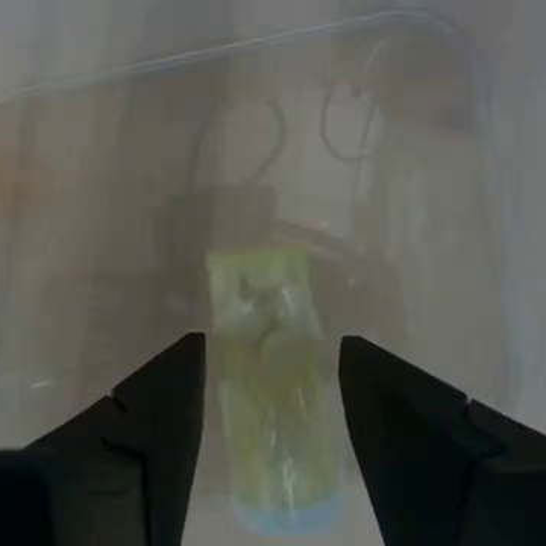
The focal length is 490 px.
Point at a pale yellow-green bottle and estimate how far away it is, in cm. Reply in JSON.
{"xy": [272, 385], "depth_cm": 12.8}
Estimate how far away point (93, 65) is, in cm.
11.5
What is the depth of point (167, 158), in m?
0.119
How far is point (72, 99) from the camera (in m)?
0.116
